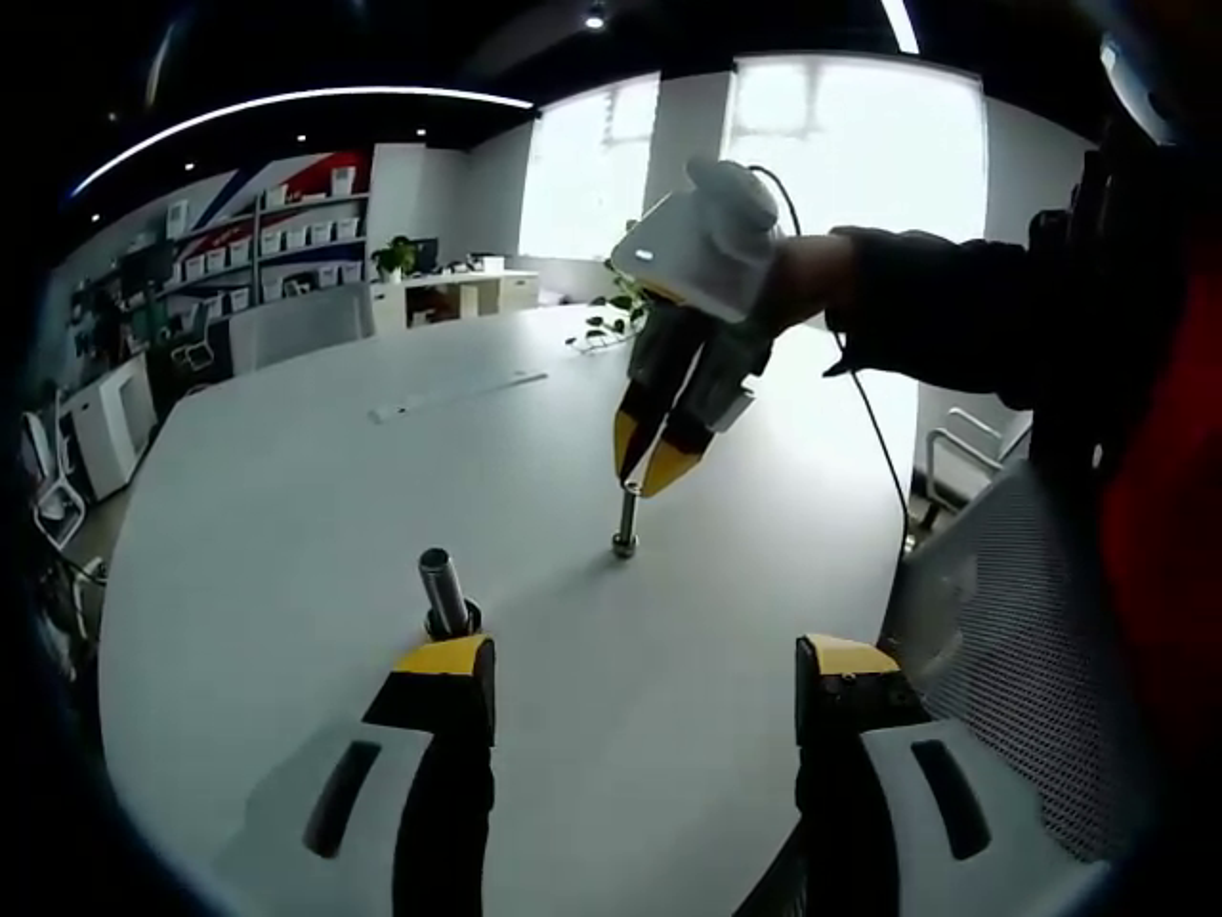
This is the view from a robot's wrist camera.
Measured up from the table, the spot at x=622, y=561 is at 0.0 inches.
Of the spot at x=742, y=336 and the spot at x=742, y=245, the spot at x=742, y=245 is higher.
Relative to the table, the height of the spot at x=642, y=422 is 4.2 inches.
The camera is 8.3 inches above the table.
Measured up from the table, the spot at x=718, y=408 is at 5.2 inches.
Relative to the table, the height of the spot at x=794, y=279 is 8.4 inches.
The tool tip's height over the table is 4.0 inches.
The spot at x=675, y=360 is 5.8 inches above the table.
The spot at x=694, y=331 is 6.6 inches above the table.
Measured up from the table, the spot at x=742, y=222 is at 9.2 inches.
